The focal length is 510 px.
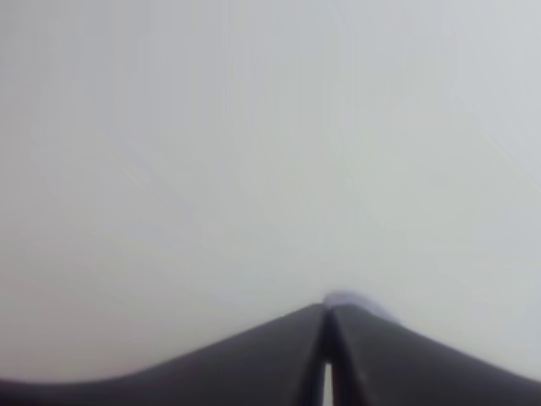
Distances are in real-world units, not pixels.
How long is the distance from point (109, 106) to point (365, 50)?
37.3 centimetres

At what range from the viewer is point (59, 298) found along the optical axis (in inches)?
32.84

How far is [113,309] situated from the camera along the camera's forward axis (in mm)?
784

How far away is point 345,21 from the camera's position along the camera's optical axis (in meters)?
0.545

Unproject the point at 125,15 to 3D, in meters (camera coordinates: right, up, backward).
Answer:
(-0.208, 0.258, -0.651)

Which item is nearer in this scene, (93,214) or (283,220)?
(283,220)

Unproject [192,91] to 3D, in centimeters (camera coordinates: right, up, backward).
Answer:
(-10.2, 14.3, -63.7)

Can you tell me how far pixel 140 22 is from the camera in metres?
0.644

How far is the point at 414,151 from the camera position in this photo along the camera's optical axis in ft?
1.809

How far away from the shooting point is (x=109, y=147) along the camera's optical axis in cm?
70.9

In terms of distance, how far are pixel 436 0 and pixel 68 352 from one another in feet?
2.751

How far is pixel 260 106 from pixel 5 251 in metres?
0.602

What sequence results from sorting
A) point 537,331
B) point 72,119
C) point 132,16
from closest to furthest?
point 537,331 → point 132,16 → point 72,119

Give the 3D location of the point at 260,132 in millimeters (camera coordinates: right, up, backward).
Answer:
(-13, 86, -616)

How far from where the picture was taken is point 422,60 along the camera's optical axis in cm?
52.4

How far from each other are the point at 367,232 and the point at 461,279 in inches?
5.01

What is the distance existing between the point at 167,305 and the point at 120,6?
0.437m

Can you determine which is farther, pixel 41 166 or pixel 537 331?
pixel 41 166

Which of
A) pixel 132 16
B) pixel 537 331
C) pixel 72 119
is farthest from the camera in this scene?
pixel 72 119

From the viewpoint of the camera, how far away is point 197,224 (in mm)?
680

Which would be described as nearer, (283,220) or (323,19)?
(323,19)

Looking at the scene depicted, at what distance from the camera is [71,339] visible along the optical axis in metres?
0.851

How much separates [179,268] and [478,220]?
41.0 cm
